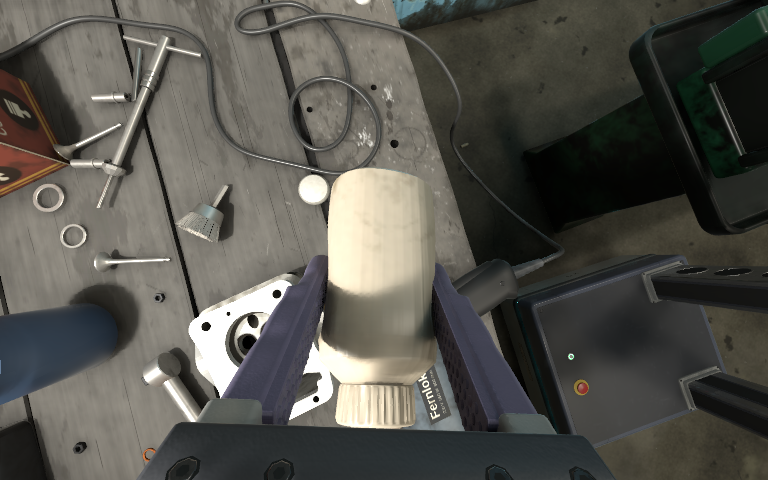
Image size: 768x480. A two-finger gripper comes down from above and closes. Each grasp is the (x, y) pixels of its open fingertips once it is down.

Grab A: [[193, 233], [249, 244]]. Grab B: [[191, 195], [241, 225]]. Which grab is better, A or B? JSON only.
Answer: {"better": "B", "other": "finger_hits_object"}

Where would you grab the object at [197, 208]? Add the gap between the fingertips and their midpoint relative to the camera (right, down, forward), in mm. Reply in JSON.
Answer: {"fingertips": [[196, 200], [235, 219]], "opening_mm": 50, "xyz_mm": [-193, -34, 331]}

